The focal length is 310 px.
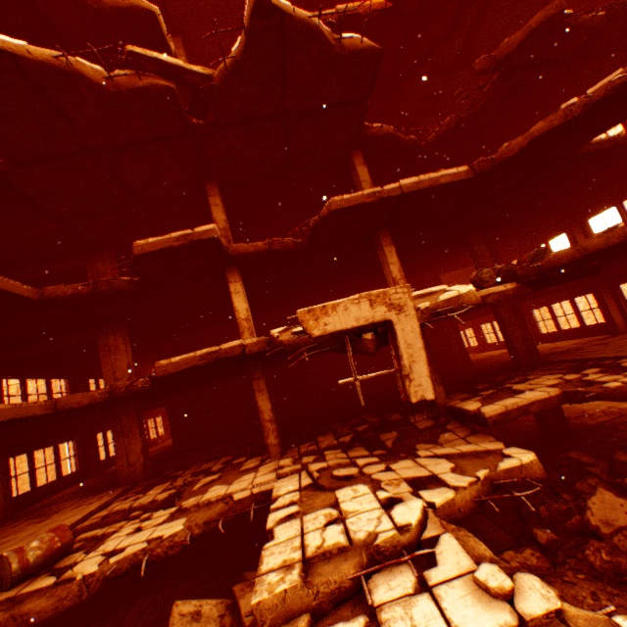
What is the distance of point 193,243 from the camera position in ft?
25.7

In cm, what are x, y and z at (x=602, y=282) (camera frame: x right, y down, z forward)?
(1227, -131, 1334)

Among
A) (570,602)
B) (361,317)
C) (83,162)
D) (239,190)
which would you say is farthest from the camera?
(239,190)

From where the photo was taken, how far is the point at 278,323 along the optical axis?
17.2 m

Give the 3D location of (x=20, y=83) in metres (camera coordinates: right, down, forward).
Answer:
(-5.70, -4.47, 6.09)

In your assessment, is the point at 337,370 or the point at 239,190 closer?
the point at 239,190

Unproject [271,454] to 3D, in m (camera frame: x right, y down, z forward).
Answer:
(-1.15, 3.89, 8.67)

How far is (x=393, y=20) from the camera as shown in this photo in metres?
9.87

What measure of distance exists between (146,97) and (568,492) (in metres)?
13.5

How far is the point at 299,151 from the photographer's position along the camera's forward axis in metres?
10.1

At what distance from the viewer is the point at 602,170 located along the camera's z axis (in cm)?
1048

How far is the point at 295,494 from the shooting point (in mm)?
5539

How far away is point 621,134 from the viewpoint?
355 inches

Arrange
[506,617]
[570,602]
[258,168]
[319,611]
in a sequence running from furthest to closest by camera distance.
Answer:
[258,168] → [570,602] → [319,611] → [506,617]

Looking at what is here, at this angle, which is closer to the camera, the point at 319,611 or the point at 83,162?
the point at 319,611

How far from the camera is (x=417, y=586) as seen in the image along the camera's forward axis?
10.0 ft

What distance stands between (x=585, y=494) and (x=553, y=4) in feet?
37.1

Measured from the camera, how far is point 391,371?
4691 mm

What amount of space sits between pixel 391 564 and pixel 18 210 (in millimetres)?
12436

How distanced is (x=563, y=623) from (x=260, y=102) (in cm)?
1008

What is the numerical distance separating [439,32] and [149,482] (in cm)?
1795

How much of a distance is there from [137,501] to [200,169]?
31.3ft

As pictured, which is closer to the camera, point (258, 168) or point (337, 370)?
point (258, 168)
